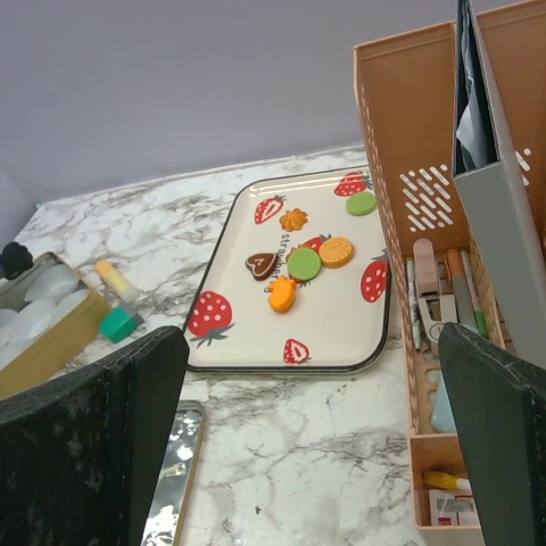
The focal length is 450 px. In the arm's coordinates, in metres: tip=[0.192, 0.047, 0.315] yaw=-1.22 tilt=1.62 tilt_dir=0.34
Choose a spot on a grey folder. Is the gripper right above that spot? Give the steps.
Grey folder: at (487, 175)
Going straight down, the gripper lands at: (421, 543)
Error right in the picture ~ 0.073 m
Error up in the picture ~ 0.063 m
Picture right, in the arm's axes = (cos(yaw), sin(yaw)) = (cos(-1.22), sin(-1.22)) = (0.344, -0.939)
Picture up, in the arm's axes = (-sin(yaw), cos(yaw)) = (0.939, 0.344)
Move = error right * picture right + error up * picture up = 0.073 * (0.344, -0.939) + 0.063 * (0.939, 0.344) = (0.084, -0.047) m
New position = tip + move = (0.192, 0.047) + (0.084, -0.047) = (0.276, 0.000) m
Length of the move = sqrt(0.084**2 + (-0.047)**2) = 0.096 m
Lined up (within 0.02 m)? 0.096 >= 0.02, so no
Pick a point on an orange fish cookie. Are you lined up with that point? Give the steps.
Orange fish cookie: at (336, 250)
Going straight down, the gripper lands at: (421, 543)
Error right in the picture ~ -0.060 m
Error up in the picture ~ 0.343 m
Picture right, in the arm's axes = (cos(yaw), sin(yaw)) = (cos(-1.22), sin(-1.22)) = (0.344, -0.939)
Picture up, in the arm's axes = (-sin(yaw), cos(yaw)) = (0.939, 0.344)
Move = error right * picture right + error up * picture up = -0.060 * (0.344, -0.939) + 0.343 * (0.939, 0.344) = (0.301, 0.174) m
New position = tip + move = (0.192, 0.047) + (0.301, 0.174) = (0.493, 0.221) m
Length of the move = sqrt(0.301**2 + 0.174**2) = 0.348 m
Lined up (within 0.02 m)? 0.348 >= 0.02, so no
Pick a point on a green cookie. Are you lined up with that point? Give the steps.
Green cookie: at (305, 264)
Going straight down, the gripper lands at: (421, 543)
Error right in the picture ~ -0.102 m
Error up in the picture ~ 0.329 m
Picture right, in the arm's axes = (cos(yaw), sin(yaw)) = (cos(-1.22), sin(-1.22)) = (0.344, -0.939)
Picture up, in the arm's axes = (-sin(yaw), cos(yaw)) = (0.939, 0.344)
Move = error right * picture right + error up * picture up = -0.102 * (0.344, -0.939) + 0.329 * (0.939, 0.344) = (0.274, 0.209) m
New position = tip + move = (0.192, 0.047) + (0.274, 0.209) = (0.466, 0.256) m
Length of the move = sqrt(0.274**2 + 0.209**2) = 0.345 m
Lined up (within 0.02 m)? 0.345 >= 0.02, so no
